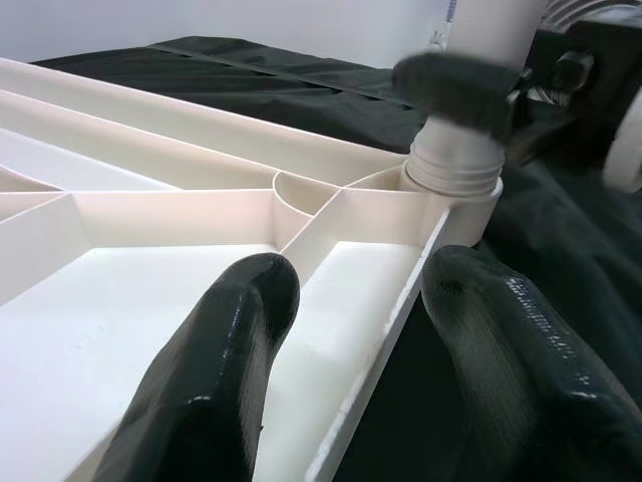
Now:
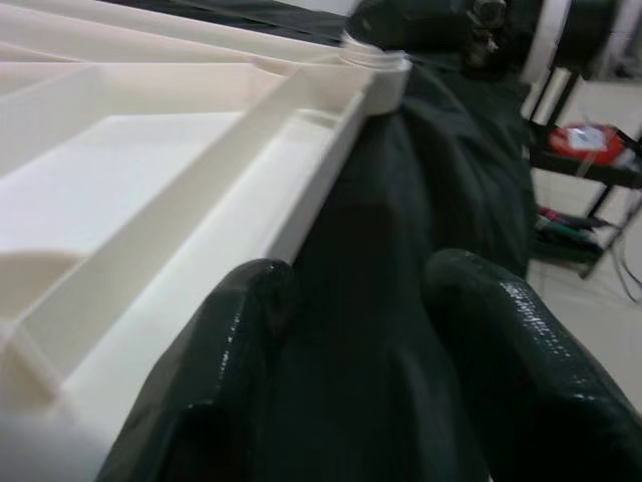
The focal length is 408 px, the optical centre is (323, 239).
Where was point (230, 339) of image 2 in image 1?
on the gripper
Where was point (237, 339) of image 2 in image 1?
on the gripper
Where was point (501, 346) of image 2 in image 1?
on the gripper
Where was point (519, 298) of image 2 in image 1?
on the gripper
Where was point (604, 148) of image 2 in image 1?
out of view
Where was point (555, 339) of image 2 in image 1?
on the gripper
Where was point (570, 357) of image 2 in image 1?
on the gripper
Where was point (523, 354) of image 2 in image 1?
on the gripper
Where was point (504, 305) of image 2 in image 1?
on the gripper
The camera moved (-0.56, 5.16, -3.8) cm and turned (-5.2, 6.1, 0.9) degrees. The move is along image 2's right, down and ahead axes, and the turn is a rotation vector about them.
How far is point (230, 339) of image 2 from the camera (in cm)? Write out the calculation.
In image 1: it moves with the camera, so can't triangulate
Depth ~ 6.4 cm
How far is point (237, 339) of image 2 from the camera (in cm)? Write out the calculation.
In image 1: it moves with the camera, so can't triangulate
Depth ~ 6.5 cm
